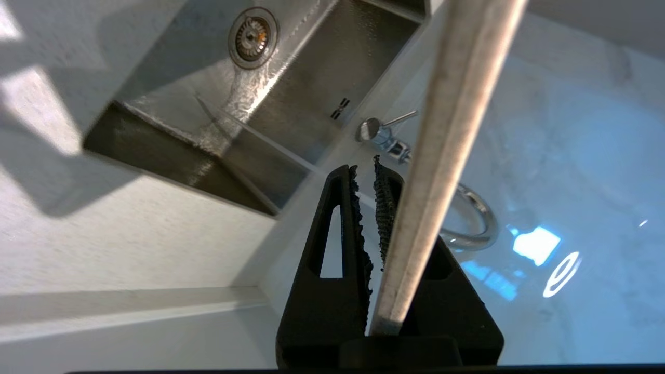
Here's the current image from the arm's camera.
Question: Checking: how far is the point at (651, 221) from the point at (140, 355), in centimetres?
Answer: 80.7 centimetres

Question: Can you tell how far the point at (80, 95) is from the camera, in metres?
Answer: 0.275 metres

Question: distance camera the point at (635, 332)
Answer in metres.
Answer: 0.522 metres

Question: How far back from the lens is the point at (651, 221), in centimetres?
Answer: 55.2 centimetres

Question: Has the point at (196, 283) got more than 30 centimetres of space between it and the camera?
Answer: yes

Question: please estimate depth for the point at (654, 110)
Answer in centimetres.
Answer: 59.2 centimetres

